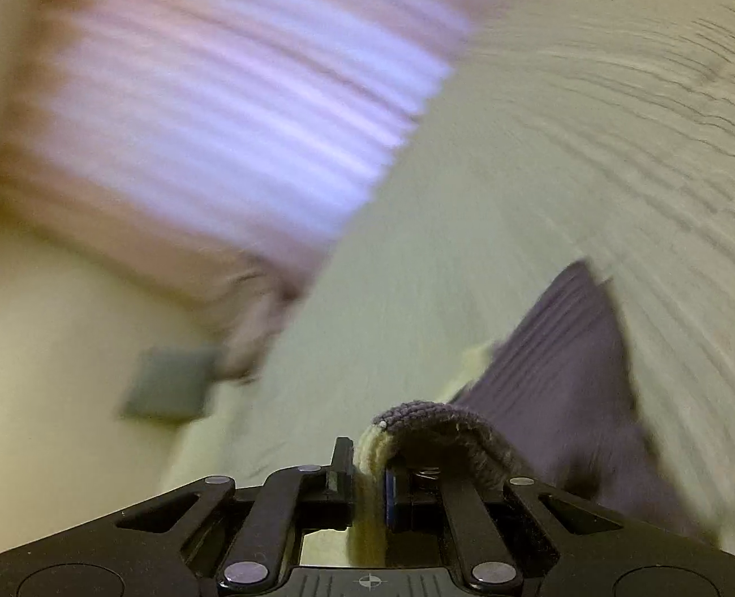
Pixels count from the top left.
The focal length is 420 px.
**Report the point-to-point distance between the point at 72,59 and the point at 157,80. Give it in millimetres. Number only.**
513

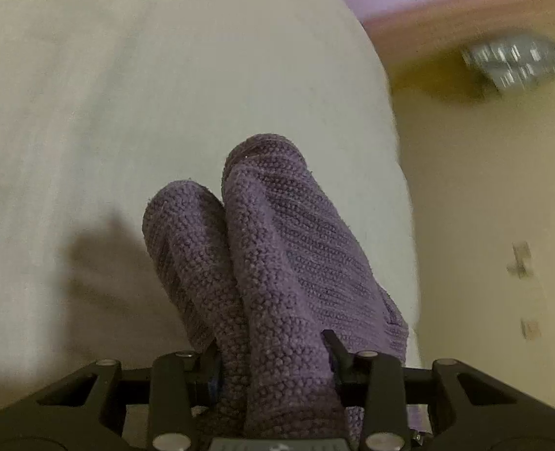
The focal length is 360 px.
**Report the point-to-point distance between the point at 72,288 and the point at 551,365. Give it in millimetres. Number only.**
1975

